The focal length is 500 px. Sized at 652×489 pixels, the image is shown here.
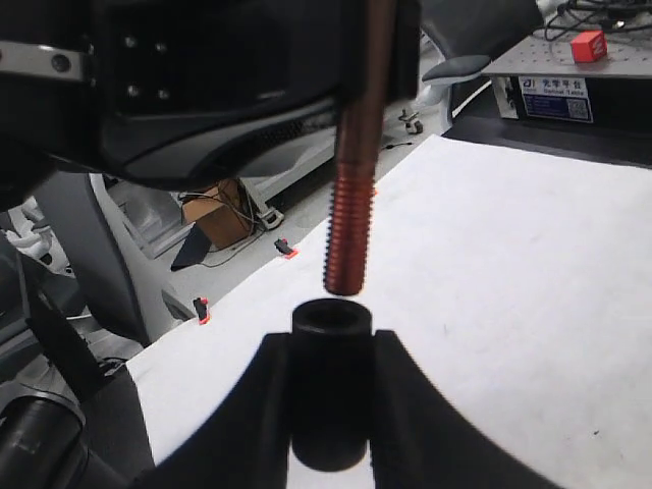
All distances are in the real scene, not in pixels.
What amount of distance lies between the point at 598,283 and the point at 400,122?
2.435 meters

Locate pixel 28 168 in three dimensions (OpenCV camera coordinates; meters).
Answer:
(-0.095, -0.017, 0.158)

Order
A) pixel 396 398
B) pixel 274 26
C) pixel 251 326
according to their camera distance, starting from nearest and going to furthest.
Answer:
pixel 396 398 < pixel 274 26 < pixel 251 326

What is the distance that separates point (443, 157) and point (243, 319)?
382 mm

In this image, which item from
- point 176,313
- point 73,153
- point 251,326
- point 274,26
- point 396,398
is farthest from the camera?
point 176,313

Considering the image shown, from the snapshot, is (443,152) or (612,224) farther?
(443,152)

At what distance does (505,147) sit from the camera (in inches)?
28.36

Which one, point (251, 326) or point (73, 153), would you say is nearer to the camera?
point (73, 153)

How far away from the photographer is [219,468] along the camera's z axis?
69 millimetres

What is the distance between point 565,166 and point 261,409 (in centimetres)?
61.5

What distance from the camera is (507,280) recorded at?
19.76 inches

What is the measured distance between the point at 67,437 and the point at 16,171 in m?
0.347

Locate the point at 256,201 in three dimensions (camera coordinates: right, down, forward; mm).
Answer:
(-367, -110, 2498)

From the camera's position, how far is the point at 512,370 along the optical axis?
418mm

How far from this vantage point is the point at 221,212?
8.130ft

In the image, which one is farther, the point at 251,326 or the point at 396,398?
the point at 251,326

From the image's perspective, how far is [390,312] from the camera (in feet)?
1.771

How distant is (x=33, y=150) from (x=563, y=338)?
41.1cm

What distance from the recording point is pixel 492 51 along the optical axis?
1.514m

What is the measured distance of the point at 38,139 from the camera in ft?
0.474

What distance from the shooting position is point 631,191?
53.0cm

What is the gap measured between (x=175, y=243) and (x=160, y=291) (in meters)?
1.998

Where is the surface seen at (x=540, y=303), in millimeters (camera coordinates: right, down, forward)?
(195, 74, 463)
